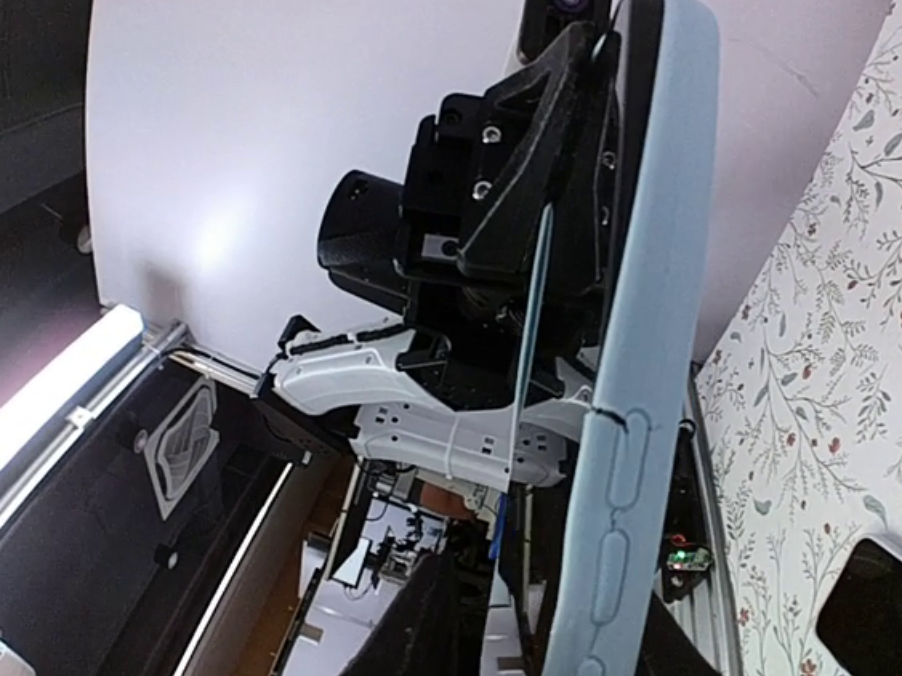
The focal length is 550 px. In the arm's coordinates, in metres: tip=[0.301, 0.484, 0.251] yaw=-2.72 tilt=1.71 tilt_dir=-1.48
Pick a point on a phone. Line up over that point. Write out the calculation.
Phone: pixel (894, 622)
Where the gripper would land: right of the picture
Offset right in the picture ≈ -0.045 m
Offset up in the picture ≈ 0.097 m
Picture right, in the arm's axes = (cos(yaw), sin(yaw)) = (cos(-2.72), sin(-2.72)) = (-0.912, -0.409)
Picture up, in the arm's axes = (-sin(yaw), cos(yaw)) = (0.409, -0.912)
Move = offset right × picture right + offset up × picture up = -0.045 × (-0.912, -0.409) + 0.097 × (0.409, -0.912) = (0.081, -0.070) m
Goal = tip + move = (0.301, 0.484) + (0.081, -0.070) = (0.382, 0.414) m
Length of the move = √(0.081² + (-0.070)²) = 0.107 m
Lined up before the move (within 0.02 m)? 0.107 ≥ 0.02, so no
